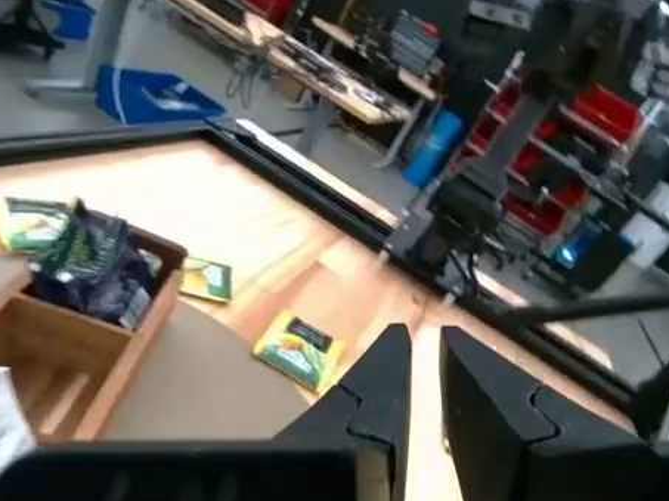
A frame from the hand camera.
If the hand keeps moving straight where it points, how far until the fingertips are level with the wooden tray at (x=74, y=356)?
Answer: Approx. 14.5 centimeters
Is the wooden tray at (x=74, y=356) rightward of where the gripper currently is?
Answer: No
